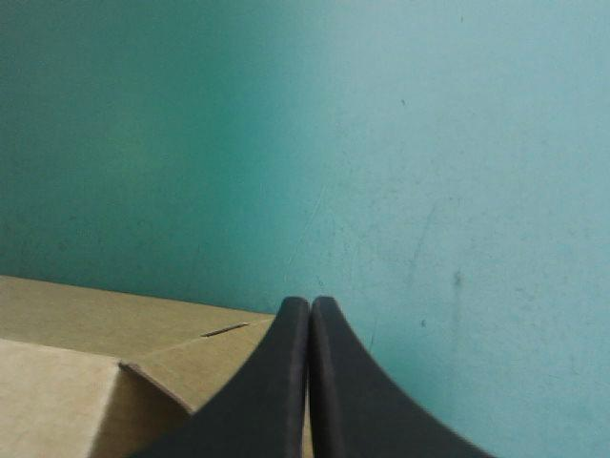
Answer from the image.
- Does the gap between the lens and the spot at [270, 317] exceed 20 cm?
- yes
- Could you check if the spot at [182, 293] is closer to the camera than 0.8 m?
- yes
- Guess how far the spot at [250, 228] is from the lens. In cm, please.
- It's roughly 36.6 cm from the lens.
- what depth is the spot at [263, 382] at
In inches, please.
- The depth is 3.1 in.
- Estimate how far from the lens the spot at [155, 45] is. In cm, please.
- It's about 44.1 cm away.
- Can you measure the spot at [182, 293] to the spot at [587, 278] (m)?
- I get 0.283 m.
